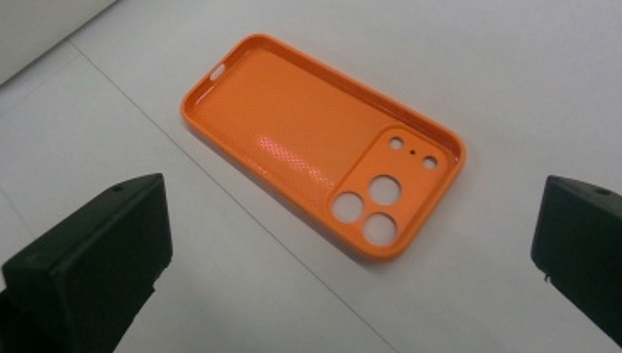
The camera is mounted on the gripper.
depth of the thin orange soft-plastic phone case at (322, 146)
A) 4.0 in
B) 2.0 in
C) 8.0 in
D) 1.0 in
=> C) 8.0 in
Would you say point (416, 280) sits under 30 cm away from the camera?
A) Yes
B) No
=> A) Yes
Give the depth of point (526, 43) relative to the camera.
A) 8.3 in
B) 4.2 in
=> A) 8.3 in
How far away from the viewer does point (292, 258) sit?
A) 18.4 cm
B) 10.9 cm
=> A) 18.4 cm
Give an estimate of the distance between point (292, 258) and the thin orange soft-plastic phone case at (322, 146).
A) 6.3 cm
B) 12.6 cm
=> A) 6.3 cm
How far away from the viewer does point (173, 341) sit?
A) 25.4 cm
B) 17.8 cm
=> B) 17.8 cm
